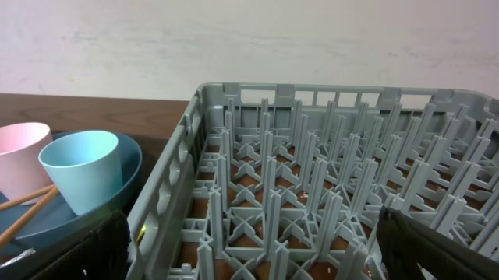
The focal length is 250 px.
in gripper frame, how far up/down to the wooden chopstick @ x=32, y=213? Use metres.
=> Down by 0.102 m
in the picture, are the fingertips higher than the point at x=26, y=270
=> Yes
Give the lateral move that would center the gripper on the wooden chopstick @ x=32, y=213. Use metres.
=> Left by 0.217 m
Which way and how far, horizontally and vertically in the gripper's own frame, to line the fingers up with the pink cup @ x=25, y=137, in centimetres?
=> Left by 27.5 cm, then down by 5.5 cm
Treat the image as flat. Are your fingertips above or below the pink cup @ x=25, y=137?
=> Below
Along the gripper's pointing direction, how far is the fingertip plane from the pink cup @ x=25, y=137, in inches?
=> 8.2 in
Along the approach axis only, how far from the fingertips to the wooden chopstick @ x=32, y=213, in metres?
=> 0.125 m
